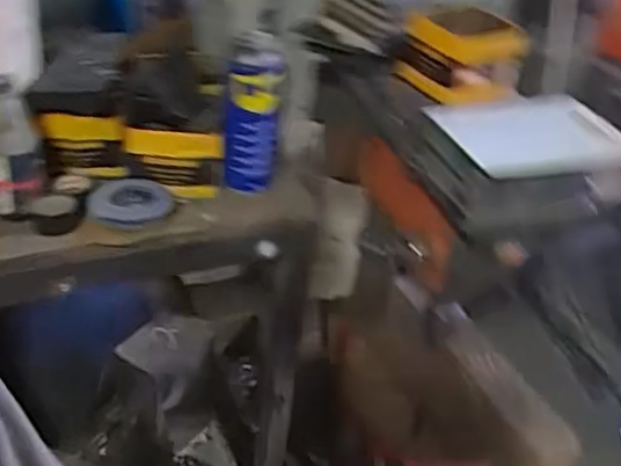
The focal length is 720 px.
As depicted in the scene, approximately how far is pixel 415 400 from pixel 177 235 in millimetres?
603

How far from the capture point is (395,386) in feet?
4.191

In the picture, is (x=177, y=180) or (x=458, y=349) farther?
(x=458, y=349)

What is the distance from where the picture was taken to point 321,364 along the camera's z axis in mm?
2098

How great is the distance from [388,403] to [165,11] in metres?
0.773

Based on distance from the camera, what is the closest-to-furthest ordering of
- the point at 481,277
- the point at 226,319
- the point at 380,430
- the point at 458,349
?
the point at 481,277 < the point at 458,349 < the point at 380,430 < the point at 226,319

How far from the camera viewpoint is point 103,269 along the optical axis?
2.702ft

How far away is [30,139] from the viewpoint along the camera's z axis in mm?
785

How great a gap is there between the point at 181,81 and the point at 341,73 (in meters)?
0.322

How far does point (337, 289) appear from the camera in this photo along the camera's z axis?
2262mm

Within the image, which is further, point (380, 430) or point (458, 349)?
point (380, 430)

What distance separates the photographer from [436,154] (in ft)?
3.030

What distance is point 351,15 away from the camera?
112.5cm

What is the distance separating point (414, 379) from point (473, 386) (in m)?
0.112

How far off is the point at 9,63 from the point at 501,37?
0.590 metres

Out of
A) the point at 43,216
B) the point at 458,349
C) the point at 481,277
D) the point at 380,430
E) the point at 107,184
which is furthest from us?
the point at 380,430

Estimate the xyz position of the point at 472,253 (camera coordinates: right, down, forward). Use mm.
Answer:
(226, 28, 1019)

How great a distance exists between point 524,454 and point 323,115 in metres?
0.697

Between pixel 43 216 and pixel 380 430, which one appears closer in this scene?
pixel 43 216

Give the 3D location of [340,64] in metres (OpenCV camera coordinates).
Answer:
(0.048, -0.275, 1.166)

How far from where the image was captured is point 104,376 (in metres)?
1.329

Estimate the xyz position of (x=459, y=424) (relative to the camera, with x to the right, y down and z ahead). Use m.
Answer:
(0.246, 0.317, 1.210)

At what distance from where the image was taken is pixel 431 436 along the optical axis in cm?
125.0
